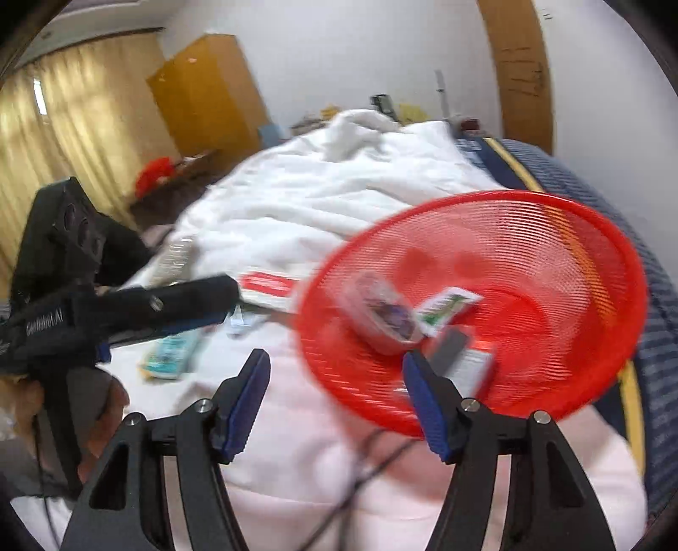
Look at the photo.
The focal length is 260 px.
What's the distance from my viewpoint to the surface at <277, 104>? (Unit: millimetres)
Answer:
I'd estimate 2095 mm.
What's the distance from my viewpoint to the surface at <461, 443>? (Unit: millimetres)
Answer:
I'd estimate 61 mm.
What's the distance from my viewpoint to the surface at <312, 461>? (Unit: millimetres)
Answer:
I'd estimate 171 mm.
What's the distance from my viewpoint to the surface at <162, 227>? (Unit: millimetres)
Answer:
I'd estimate 1511 mm.
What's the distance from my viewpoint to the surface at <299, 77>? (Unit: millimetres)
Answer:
I'd estimate 1860 mm.
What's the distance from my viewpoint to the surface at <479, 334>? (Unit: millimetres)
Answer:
I'd estimate 260 mm.
